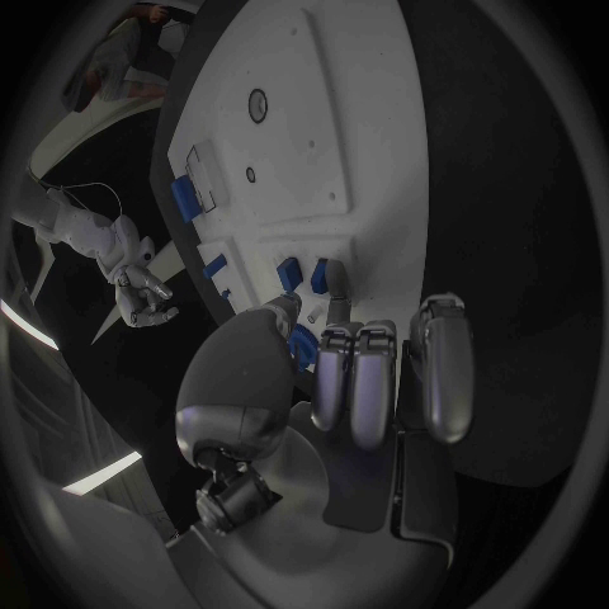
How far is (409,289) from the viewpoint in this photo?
0.371 feet

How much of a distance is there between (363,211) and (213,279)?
341mm

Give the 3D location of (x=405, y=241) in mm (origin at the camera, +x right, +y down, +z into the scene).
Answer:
(63, -33, 98)

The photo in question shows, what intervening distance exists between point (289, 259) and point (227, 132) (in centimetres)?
12.4

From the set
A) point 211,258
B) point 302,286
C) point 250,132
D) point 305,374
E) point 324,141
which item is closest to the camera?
point 324,141

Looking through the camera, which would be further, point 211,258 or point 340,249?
point 211,258

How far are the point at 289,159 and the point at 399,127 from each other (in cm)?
7.3

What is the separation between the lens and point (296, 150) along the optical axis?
9.9 centimetres

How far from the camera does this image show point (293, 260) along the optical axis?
0.16 m

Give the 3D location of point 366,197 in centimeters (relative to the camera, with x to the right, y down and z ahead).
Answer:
(3.8, -5.6, 9.9)

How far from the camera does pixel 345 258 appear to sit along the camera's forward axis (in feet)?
0.41

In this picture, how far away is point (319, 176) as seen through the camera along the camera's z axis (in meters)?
0.10

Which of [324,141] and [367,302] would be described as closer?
[324,141]

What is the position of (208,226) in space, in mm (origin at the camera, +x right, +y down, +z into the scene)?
(-172, -112, 260)

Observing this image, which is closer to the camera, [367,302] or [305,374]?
[367,302]

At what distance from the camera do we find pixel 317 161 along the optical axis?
0.314ft

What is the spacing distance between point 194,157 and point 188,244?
33.9cm

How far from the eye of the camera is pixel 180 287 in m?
1.30

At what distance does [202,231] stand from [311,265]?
0.26 m

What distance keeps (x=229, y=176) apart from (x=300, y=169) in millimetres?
110

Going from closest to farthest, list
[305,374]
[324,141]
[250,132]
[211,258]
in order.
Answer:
[324,141] → [250,132] → [211,258] → [305,374]

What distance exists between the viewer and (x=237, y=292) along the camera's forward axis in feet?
0.95

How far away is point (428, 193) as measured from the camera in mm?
75
